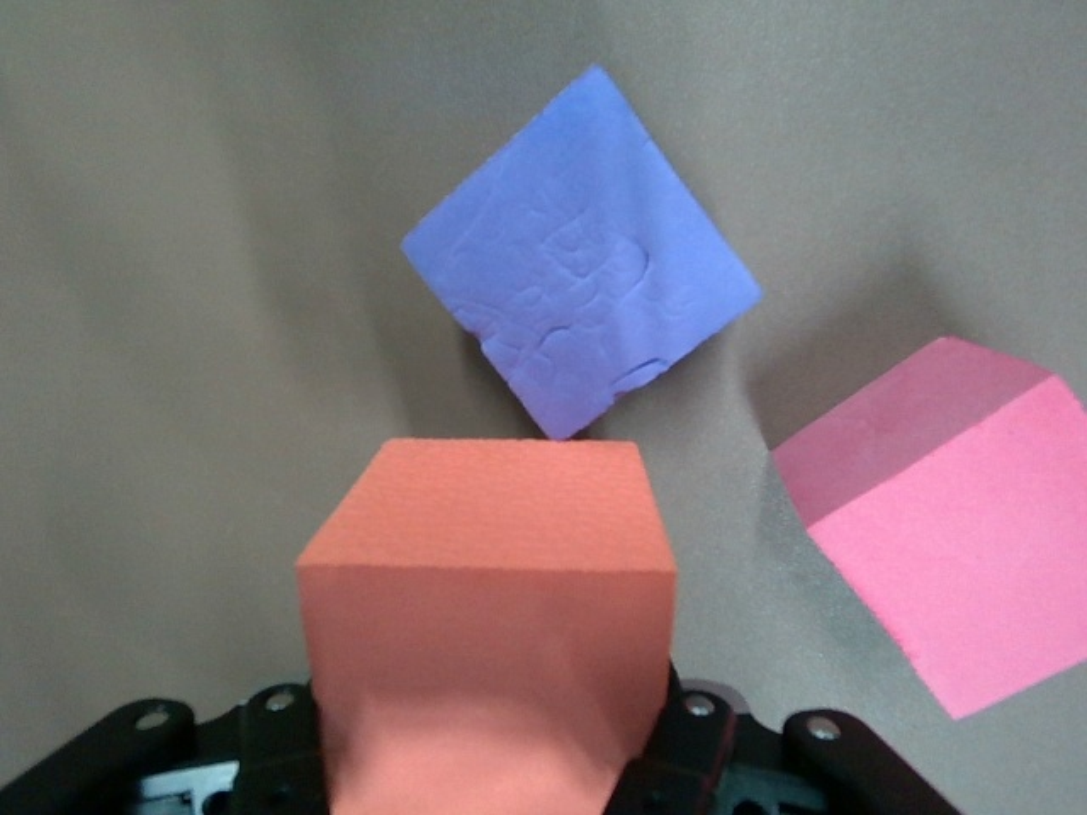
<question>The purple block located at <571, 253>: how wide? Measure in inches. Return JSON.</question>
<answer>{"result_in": 2}</answer>
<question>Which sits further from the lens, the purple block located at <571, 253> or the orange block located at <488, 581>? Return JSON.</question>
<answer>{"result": "purple block"}</answer>
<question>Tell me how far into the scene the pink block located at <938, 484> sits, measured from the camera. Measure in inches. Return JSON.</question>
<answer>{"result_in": 6}</answer>
